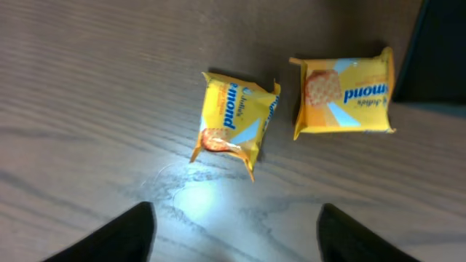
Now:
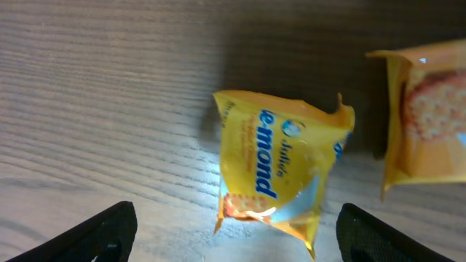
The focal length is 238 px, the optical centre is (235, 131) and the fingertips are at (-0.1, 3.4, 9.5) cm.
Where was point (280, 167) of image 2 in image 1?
[239, 111]
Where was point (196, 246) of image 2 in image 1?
[168, 188]
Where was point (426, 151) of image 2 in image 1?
[313, 111]
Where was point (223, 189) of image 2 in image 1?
[202, 126]
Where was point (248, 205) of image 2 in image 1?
[218, 134]
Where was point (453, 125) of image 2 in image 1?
[325, 98]
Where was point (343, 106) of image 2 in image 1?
[275, 84]
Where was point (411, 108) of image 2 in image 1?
[307, 87]
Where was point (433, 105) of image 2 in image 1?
[316, 87]
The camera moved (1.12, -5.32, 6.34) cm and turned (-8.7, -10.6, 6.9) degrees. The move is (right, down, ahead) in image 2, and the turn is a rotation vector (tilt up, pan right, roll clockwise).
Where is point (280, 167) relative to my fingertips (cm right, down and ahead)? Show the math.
Match in image 1: (239, 111)
Lens distortion: small
With the camera's turn undone = (239, 111) rotated by (8.7, 10.6, -6.9) degrees = (280, 70)
Parallax in y = 70 - 167 = -97 px
Pixels from centre = 70 - 131 = -61 px
Depth = (focal length × move down - pixels from centre × move ahead) / parallax = (238 × (-5.32) - (-61) × 6.34) / (-97) = (-1266.16 - (-386.74)) / (-97) = -879.42 / (-97) = 9.1 cm
Right of the camera = (x - centre x) × depth / focal length = (280 - 235) × 9.1 / 238 = 1.7 cm
Down from the camera = (y - centre y) × depth / focal length = (167 - 131) × 9.1 / 238 = 1.4 cm
Offset = (right, down, depth) - fingertips = (1.7, 1.4, 9.1) - (-0.1, 3.4, 9.5) = (1.8, -2.0, -0.4) cm
Between the fingers? no
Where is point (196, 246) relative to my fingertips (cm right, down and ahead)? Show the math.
Match in image 1: (168, 188)
Lens distortion: small
With the camera's turn undone = (168, 188) rotated by (8.7, 10.6, -6.9) degrees = (219, 154)
Parallax in y = 154 - 246 = -92 px
Pixels from centre = 154 - 131 = 23 px
Depth = (focal length × move down - pixels from centre × move ahead) / parallax = (238 × (-5.32) - 23 × 6.34) / (-92) = (-1266.16 - 145.82) / (-92) = -1411.98 / (-92) = 15.3 cm
Right of the camera = (x - centre x) × depth / focal length = (196 - 235) × 15.3 / 238 = -2.5 cm
Down from the camera = (y - centre y) × depth / focal length = (246 - 131) × 15.3 / 238 = 7.4 cm
Offset = (right, down, depth) - fingertips = (-2.5, 7.4, 15.3) - (-0.1, 3.4, 9.5) = (-2.4, 4.0, 5.8) cm
Between the fingers? no
